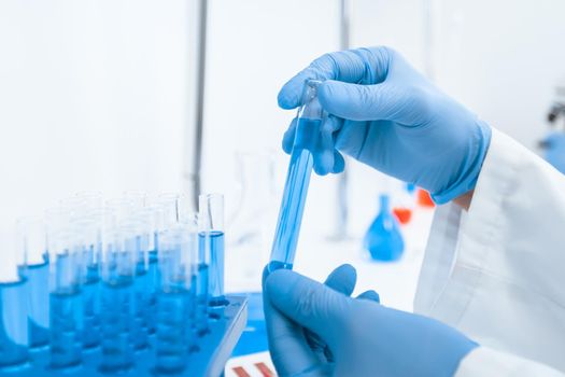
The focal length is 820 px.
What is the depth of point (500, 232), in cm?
65.5
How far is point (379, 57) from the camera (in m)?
0.673
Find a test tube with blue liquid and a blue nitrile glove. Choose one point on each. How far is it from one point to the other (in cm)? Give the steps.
Test tube with blue liquid: pixel (296, 179), depth ≈ 57.6 cm
Blue nitrile glove: pixel (391, 121), depth ≈ 68.1 cm
Difference across the image ≈ 9.4 cm
Depth difference = 68.1 - 57.6 = 10.5 cm
Total distance = sqrt(difference across the image^2 + depth difference^2) = sqrt(9.4^2 + 10.5^2) = 14.1 cm
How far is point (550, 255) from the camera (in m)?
0.634
